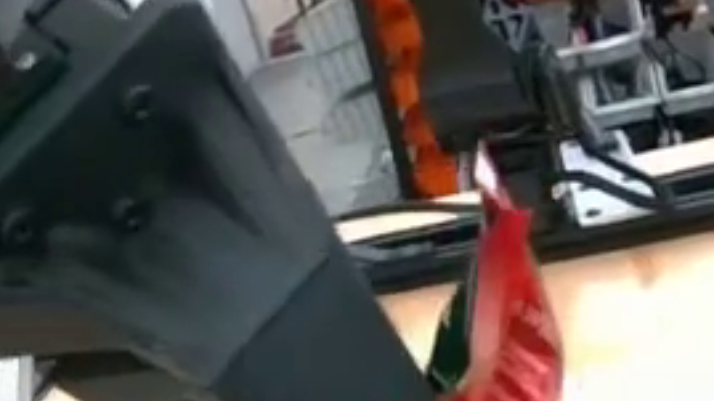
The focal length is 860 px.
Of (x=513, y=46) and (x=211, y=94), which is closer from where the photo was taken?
(x=211, y=94)

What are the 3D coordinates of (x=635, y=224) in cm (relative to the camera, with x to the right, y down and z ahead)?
(17.8, 1.7, 57.0)

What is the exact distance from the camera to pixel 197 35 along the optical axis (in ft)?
0.419

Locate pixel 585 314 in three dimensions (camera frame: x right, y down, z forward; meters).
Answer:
(0.131, 0.067, 0.505)

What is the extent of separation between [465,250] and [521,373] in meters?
0.479

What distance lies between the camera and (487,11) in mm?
547

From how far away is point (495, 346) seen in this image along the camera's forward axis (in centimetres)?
11.3

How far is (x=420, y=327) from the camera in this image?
0.546m

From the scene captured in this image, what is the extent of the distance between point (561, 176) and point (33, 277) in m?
0.502

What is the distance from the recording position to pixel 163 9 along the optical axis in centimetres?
12.5

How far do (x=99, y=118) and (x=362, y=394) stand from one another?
0.054m

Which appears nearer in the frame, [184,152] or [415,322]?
[184,152]

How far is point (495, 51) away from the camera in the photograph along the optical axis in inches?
21.39

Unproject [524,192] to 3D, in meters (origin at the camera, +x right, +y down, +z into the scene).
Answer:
(0.111, -0.004, 0.591)

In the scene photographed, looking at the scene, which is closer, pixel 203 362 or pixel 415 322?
pixel 203 362

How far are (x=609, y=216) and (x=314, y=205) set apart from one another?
0.481 m

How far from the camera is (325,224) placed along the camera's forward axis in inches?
5.00

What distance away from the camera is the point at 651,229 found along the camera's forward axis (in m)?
0.570

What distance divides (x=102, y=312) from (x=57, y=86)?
3.3 centimetres

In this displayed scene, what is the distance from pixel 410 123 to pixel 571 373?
2.162 meters

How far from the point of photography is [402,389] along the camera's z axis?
119mm
